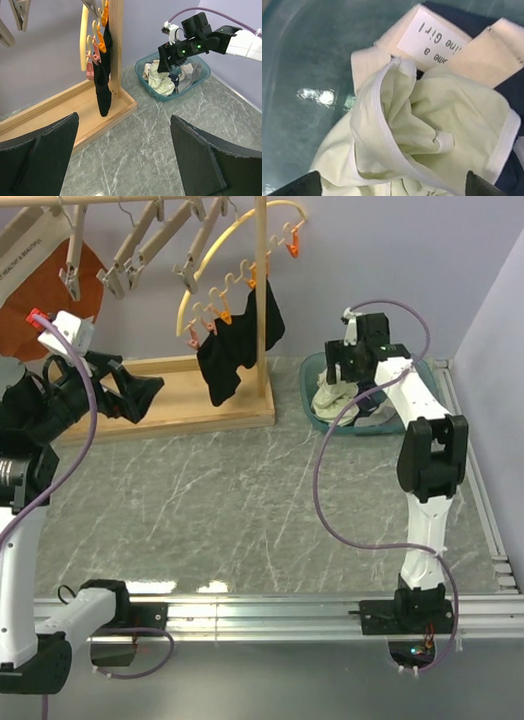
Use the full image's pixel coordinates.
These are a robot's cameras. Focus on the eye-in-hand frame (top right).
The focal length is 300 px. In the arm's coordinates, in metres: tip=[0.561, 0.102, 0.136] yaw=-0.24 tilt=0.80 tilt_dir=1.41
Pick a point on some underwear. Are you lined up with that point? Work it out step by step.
Underwear: pixel (411, 160)
Spot straight below the gripper: (392, 177)
Gap right in the image ≈ 0.010 m
Gap up in the image ≈ 0.010 m
Image right, in the arm's axes = (cos(yaw), sin(yaw)) = (cos(-0.24), sin(-0.24)) = (0.971, -0.238)
Image up, in the arm's axes = (-sin(yaw), cos(yaw)) = (0.238, 0.971)
Move = gap right * image right + gap up * image up = 0.010 * (0.971, -0.238) + 0.010 * (0.238, 0.971) = (0.012, 0.007) m
New position = tip + move = (0.561, 0.102) + (0.012, 0.007) = (0.573, 0.109) m
Distance to move = sqrt(0.012^2 + 0.007^2) = 0.014 m
Lined up (within 0.02 m)? 0.014 < 0.02, so yes
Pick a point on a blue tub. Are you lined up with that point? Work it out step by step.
Blue tub: pixel (268, 92)
Spot straight below the gripper: (392, 177)
Gap right in the image ≈ -0.082 m
Gap up in the image ≈ 0.047 m
Image right, in the arm's axes = (cos(yaw), sin(yaw)) = (cos(-0.24), sin(-0.24)) = (0.971, -0.238)
Image up, in the arm's axes = (-sin(yaw), cos(yaw)) = (0.238, 0.971)
Move = gap right * image right + gap up * image up = -0.082 * (0.971, -0.238) + 0.047 * (0.238, 0.971) = (-0.068, 0.065) m
New position = tip + move = (0.561, 0.102) + (-0.068, 0.065) = (0.493, 0.167) m
Distance to move = sqrt((-0.068)^2 + 0.065^2) = 0.094 m
Lined up (within 0.02 m)? 0.094 >= 0.02, so no
